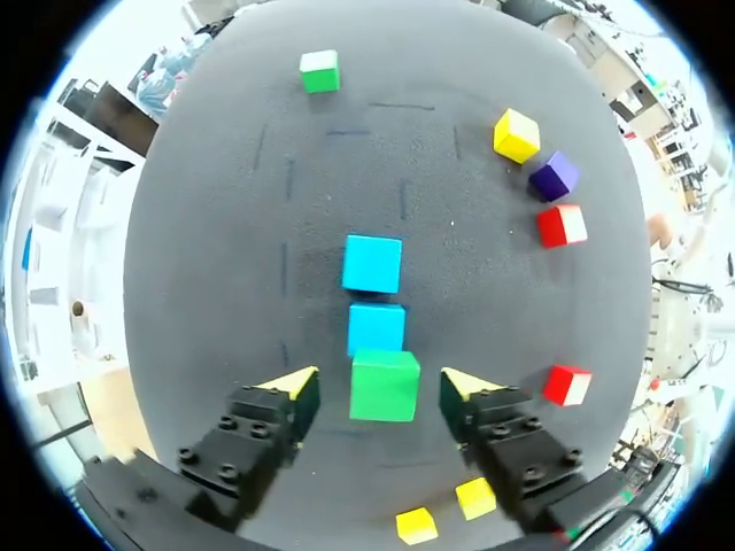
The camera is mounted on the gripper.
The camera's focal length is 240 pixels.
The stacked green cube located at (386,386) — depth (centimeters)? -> about 10.3 centimeters
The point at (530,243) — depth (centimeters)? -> about 16.7 centimeters
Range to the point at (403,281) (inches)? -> about 6.4 inches
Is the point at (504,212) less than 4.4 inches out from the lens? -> no
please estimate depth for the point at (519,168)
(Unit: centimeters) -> about 16.9 centimeters
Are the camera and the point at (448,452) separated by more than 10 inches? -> no
